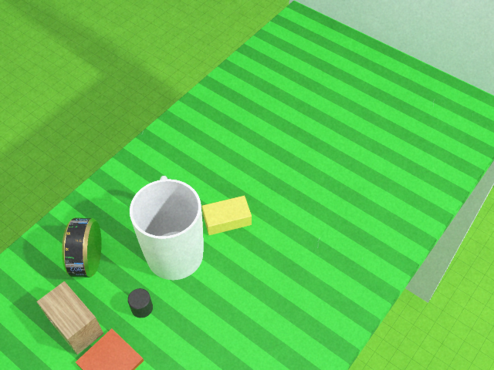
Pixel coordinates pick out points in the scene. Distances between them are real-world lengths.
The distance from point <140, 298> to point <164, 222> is 0.128m.
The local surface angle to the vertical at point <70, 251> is 52°.
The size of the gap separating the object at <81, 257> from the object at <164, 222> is 0.064m.
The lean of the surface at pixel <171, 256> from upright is 2°.
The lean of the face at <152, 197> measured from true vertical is 1°.
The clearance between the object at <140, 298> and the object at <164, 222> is 0.036m.
